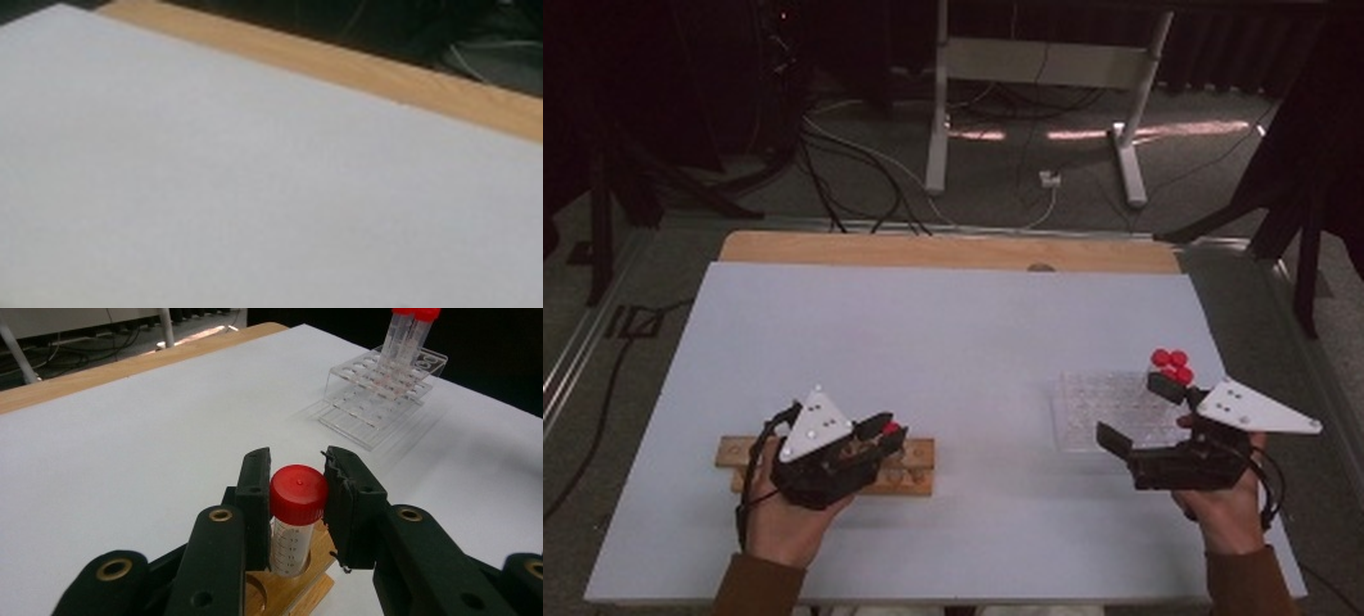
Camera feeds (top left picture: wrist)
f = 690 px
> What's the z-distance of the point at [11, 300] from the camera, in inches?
13.5 in
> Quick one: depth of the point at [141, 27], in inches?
27.6 in
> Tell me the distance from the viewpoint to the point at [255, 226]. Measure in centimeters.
39.1 cm
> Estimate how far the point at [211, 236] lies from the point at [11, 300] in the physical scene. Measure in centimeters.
11.3 cm
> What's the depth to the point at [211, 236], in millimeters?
384 mm
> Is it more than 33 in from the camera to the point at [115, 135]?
No
